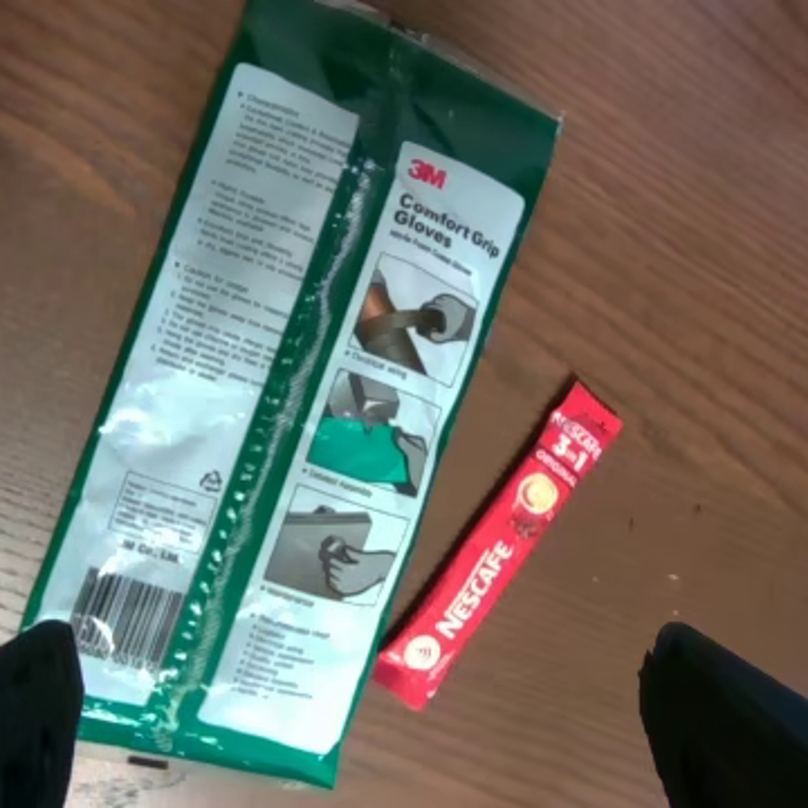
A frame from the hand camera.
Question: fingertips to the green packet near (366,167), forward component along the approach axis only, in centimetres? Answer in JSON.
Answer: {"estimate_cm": 22.4}

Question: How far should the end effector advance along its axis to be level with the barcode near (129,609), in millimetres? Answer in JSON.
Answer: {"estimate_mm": 137}

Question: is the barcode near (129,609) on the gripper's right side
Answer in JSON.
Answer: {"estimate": false}

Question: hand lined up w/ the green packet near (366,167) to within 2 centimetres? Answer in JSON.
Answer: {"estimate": false}

